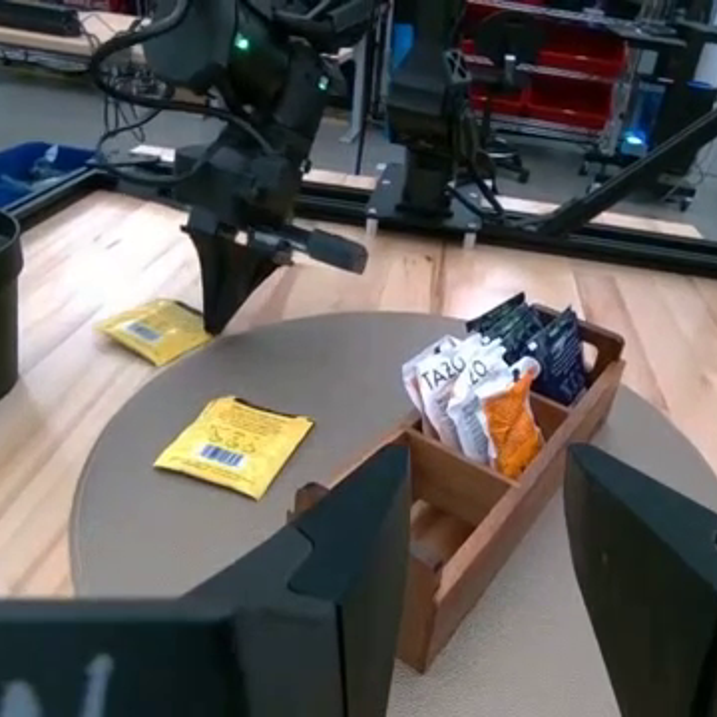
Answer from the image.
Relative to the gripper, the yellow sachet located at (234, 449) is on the left.
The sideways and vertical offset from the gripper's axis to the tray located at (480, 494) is 1.4cm right and 11.7cm down.
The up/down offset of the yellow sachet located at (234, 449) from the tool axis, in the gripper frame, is 11.9cm down.
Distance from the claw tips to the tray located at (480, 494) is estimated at 22.1cm.
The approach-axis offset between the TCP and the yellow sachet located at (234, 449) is 23.9cm.
